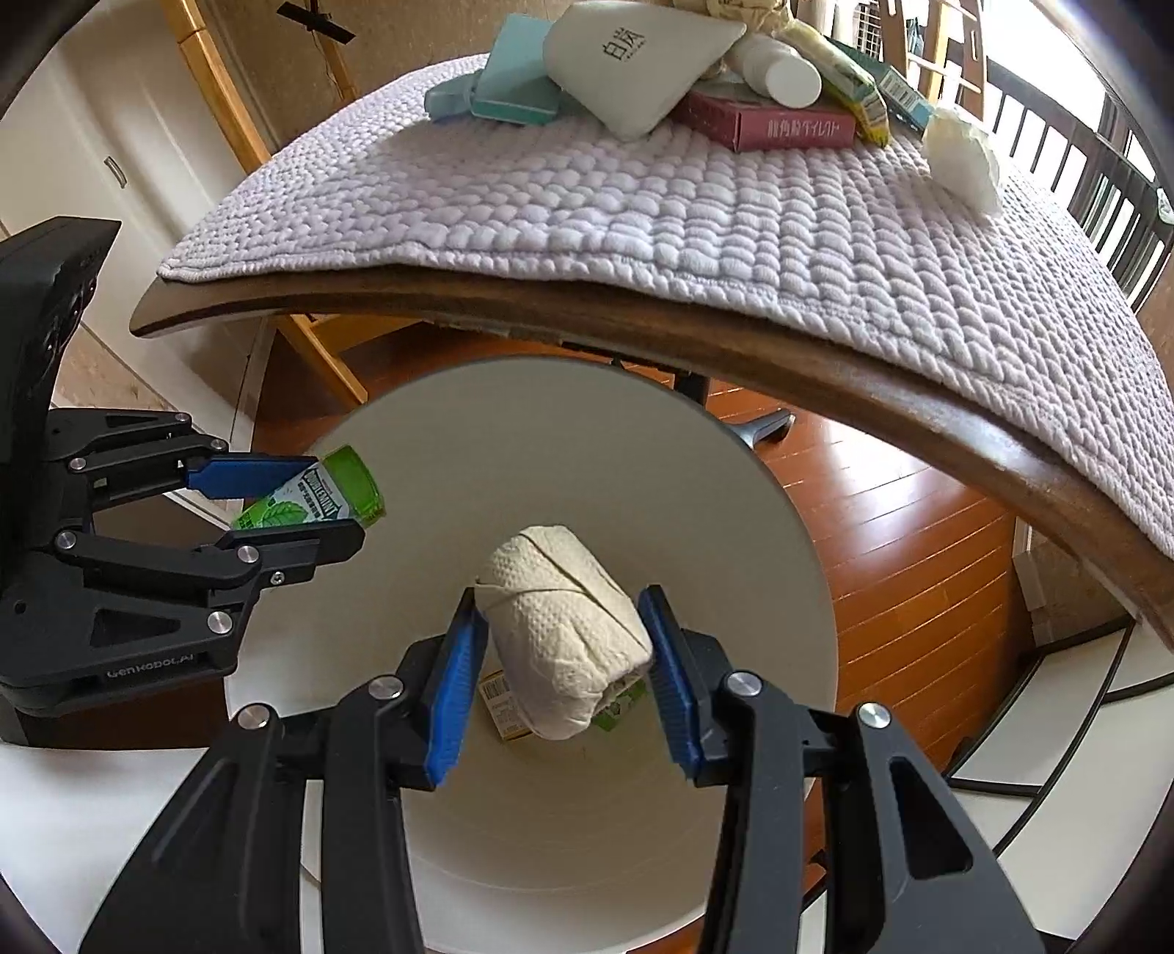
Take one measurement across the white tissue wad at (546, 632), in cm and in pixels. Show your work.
Actual size: about 3.4 cm
Opposite edges: (499, 656), (626, 594)
Size in pixels = sqrt((626 - 499)^2 + (656 - 594)^2) = 141 px
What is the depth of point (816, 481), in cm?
116.4
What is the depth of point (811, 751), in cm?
6.3
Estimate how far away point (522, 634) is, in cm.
9.9
